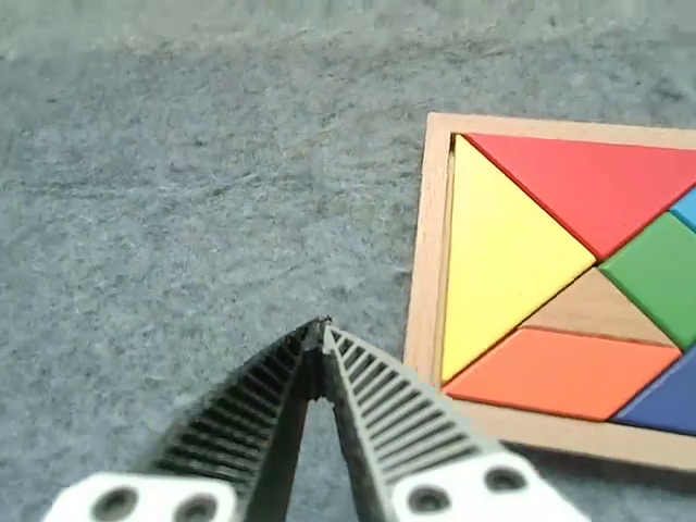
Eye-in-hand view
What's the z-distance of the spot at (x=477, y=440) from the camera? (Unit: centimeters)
8.4 centimetres
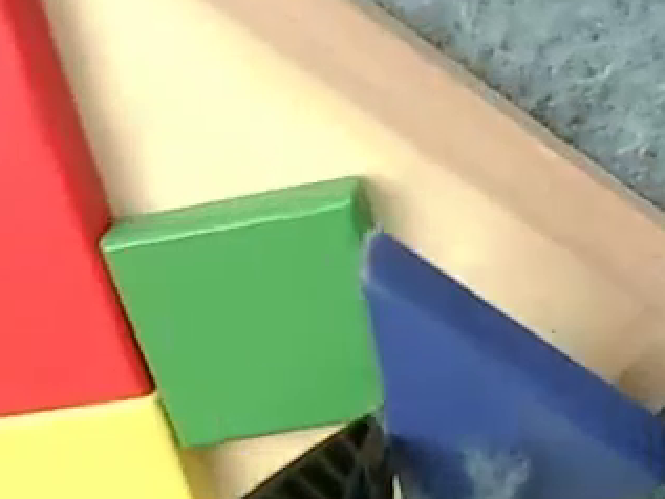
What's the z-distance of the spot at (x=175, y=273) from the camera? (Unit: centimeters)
12.9 centimetres
